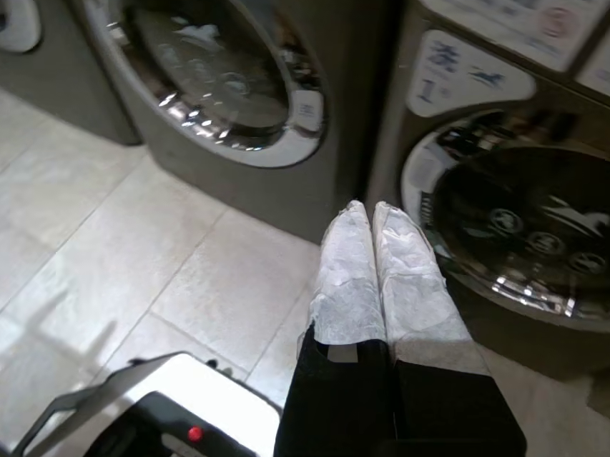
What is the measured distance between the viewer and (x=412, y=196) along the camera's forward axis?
838 millimetres

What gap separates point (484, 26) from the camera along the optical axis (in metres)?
0.51

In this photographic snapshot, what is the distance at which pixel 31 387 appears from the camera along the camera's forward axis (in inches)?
45.99

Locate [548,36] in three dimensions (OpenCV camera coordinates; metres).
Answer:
(0.252, -0.200, 0.472)

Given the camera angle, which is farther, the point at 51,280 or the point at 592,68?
the point at 51,280

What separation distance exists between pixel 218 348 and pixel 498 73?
0.94 metres

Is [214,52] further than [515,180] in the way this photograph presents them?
Yes

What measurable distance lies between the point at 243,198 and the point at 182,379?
0.53 meters

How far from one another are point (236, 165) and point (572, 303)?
78.2 cm

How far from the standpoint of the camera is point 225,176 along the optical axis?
1.23 metres

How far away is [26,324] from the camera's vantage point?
4.067 feet

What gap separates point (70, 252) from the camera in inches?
52.43

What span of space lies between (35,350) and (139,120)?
2.099 feet

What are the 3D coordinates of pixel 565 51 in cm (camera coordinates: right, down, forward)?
(27.2, -18.5, 47.4)

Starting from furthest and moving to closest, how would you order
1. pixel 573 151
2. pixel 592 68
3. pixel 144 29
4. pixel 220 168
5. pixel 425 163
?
pixel 220 168, pixel 144 29, pixel 425 163, pixel 573 151, pixel 592 68

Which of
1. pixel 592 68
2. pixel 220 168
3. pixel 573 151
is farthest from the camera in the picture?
pixel 220 168

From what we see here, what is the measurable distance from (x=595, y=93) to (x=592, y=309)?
48.4 centimetres

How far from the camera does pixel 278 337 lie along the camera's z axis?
1221 millimetres

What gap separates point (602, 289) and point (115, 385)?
92.1 centimetres

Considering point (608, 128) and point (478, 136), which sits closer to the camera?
point (608, 128)

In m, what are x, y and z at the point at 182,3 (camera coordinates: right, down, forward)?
(-0.202, -0.376, 0.796)

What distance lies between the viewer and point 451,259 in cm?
90.0

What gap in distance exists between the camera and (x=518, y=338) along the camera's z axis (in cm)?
106.1
